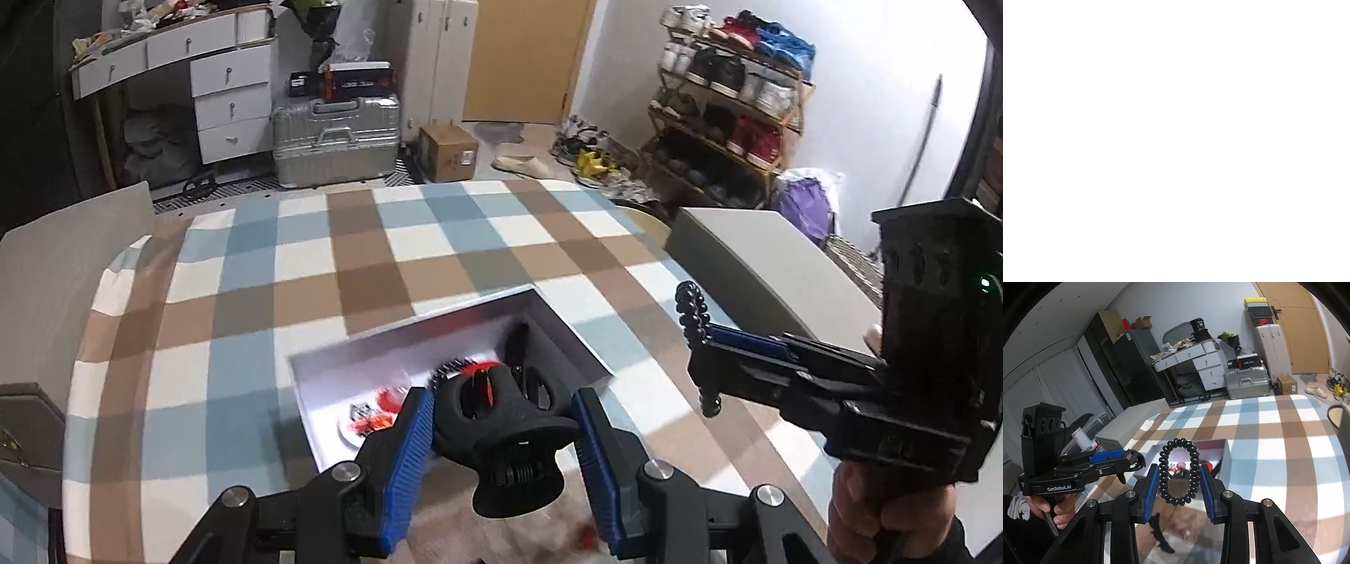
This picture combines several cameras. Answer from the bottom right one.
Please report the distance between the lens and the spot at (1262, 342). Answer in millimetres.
Roughly 1041 mm.

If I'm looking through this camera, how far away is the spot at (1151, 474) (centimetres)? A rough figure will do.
Roughly 10 cm.

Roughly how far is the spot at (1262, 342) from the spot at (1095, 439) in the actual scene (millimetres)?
Roughly 1952 mm.

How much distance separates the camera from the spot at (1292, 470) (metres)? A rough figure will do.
Roughly 0.17 m.

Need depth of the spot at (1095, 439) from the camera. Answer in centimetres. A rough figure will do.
Roughly 112 cm.

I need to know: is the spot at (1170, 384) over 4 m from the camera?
No.

